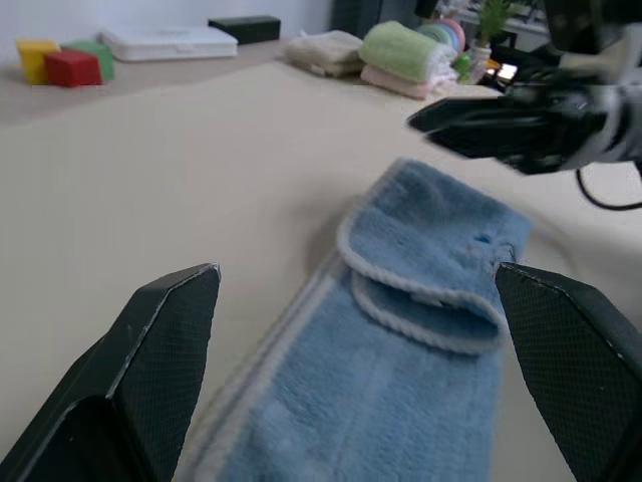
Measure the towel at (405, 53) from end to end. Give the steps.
Real span ≈ 13.4 cm
Edge pixels: (366, 35), (443, 71)
Span in the image = √((443 - 366)² + (71 - 35)²) = 85 px
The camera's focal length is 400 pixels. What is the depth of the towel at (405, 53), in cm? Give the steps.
Distance from the camera = focal length × real span / span in the image = 400 × 13.4 / 85 = 63.1 cm
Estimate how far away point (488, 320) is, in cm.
22.4
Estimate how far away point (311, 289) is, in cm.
24.6
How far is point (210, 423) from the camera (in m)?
0.17
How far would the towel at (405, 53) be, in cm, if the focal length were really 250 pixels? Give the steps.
Distance from the camera = focal length × real span / span in the image = 250 × 13.4 / 85 = 39.4 cm
